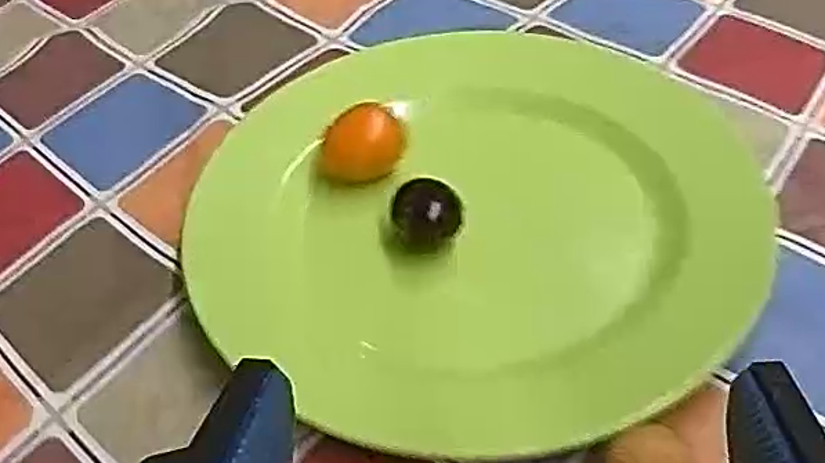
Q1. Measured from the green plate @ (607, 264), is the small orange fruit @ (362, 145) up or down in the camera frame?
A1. Up

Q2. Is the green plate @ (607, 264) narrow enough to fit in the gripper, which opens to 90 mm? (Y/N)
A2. N

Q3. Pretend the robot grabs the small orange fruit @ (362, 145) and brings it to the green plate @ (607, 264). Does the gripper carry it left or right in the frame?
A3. Right

